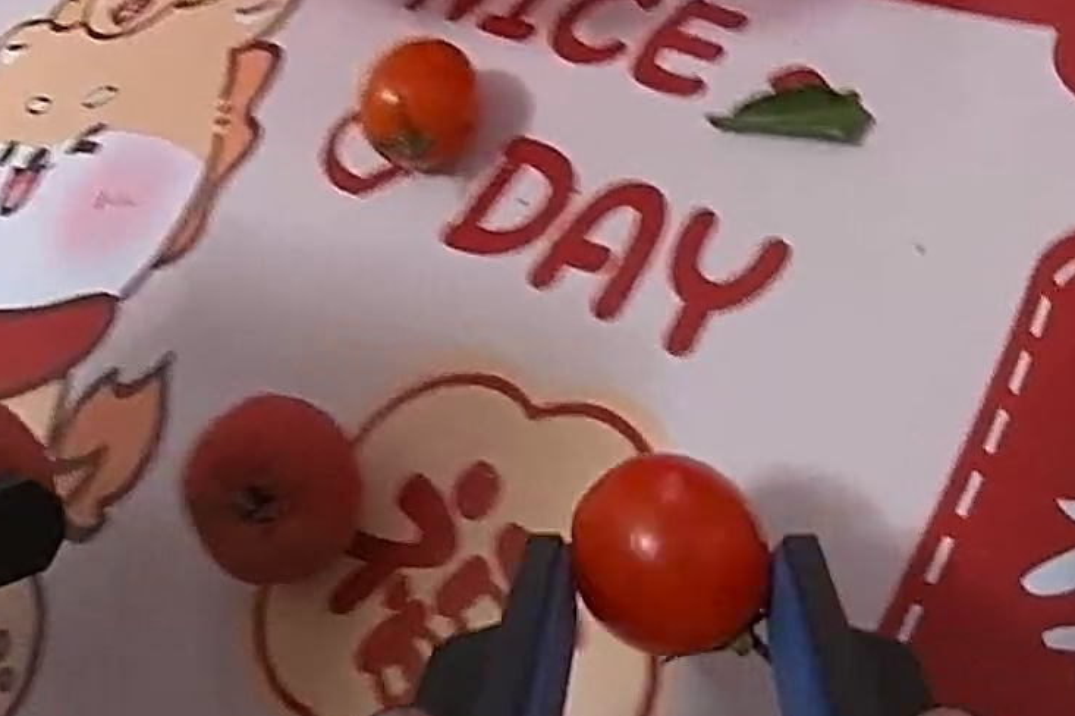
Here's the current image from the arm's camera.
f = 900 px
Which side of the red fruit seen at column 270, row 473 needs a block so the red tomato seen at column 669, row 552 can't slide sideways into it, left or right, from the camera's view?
right
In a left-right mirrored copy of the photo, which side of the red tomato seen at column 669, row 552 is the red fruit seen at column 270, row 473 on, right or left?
right
